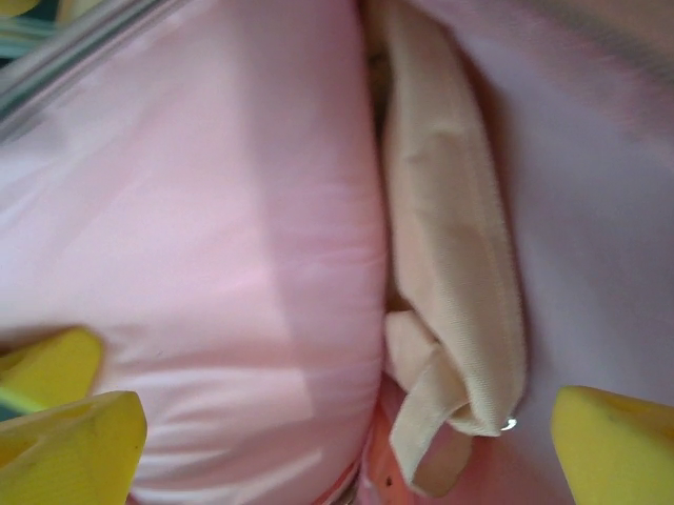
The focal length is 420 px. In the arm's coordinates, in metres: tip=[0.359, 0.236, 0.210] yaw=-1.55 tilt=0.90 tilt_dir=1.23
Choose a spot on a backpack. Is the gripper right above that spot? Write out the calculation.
Backpack: at (211, 210)
Spot straight below the gripper: (560, 305)
Error right in the picture ≈ -0.103 m
Error up in the picture ≈ 0.040 m
Picture right, in the arm's axes = (cos(yaw), sin(yaw)) = (cos(-1.55), sin(-1.55)) = (0.021, -1.000)
Picture up, in the arm's axes = (-sin(yaw), cos(yaw)) = (1.000, 0.021)
Move = error right × picture right + error up × picture up = -0.103 × (0.021, -1.000) + 0.040 × (1.000, 0.021) = (0.038, 0.104) m
Target = tip + move = (0.359, 0.236) + (0.038, 0.104) = (0.397, 0.340) m
Distance to move = √(0.038² + 0.104²) = 0.111 m
Lined up (within 0.02 m)? 0.111 ≥ 0.02, so no
